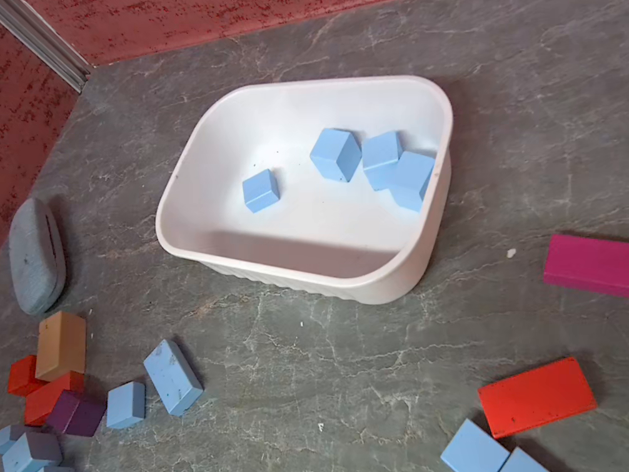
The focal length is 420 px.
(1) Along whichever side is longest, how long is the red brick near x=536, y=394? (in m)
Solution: 0.061 m.
